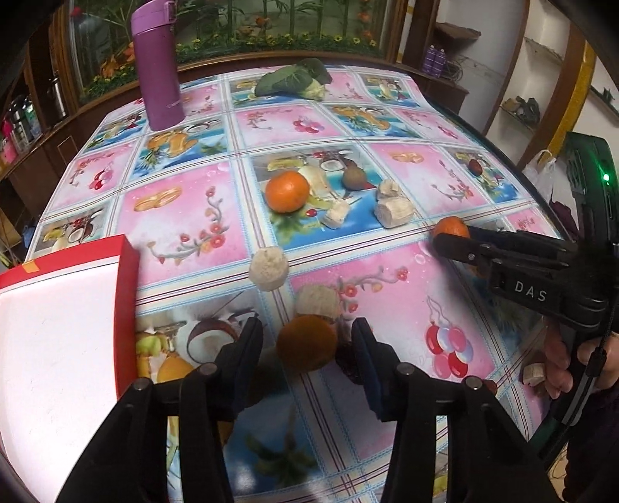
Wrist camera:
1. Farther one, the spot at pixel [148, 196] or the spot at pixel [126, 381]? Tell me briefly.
Probably the spot at pixel [148, 196].
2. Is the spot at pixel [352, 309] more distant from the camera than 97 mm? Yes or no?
yes
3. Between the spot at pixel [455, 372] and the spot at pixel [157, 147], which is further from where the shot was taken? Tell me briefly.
That would be the spot at pixel [157, 147].
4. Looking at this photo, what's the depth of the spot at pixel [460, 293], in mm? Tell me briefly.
The camera is 163 mm from the spot at pixel [460, 293].
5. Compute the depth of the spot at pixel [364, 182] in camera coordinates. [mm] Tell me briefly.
About 205 mm from the camera.
